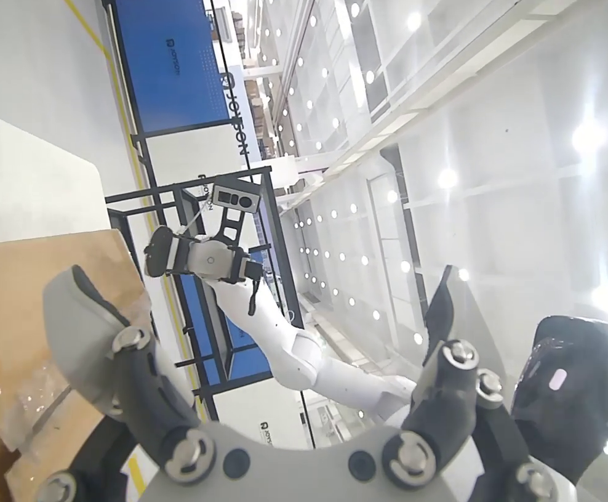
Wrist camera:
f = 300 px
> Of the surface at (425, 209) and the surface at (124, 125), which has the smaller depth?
the surface at (124, 125)
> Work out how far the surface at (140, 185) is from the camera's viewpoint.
2.85 m
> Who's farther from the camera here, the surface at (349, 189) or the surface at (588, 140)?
the surface at (349, 189)
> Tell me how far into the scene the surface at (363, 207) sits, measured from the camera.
5.89 m
